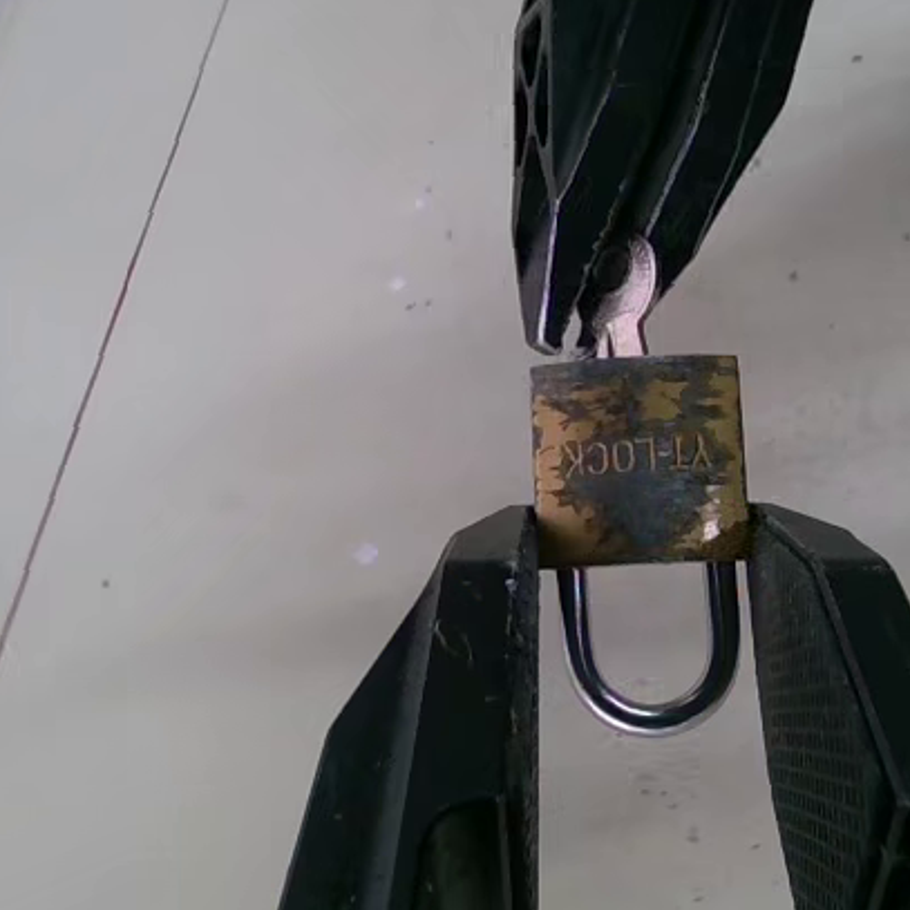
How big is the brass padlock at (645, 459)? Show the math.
Real size ≈ 2.3 cm
Edges: (536, 464), (743, 456)
Size in pixels = sqrt((743 - 536)^2 + (464 - 456)^2) = 207 px
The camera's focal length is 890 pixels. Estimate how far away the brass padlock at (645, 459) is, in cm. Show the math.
Depth = focal length * real size / size in pixels = 890 * 2.3 / 207 = 9.9 cm
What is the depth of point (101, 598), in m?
0.219
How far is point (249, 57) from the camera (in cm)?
35.9
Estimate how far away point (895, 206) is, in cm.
22.3
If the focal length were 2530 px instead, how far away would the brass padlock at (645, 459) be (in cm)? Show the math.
Depth = focal length * real size / size in pixels = 2530 * 2.3 / 207 = 28.1 cm
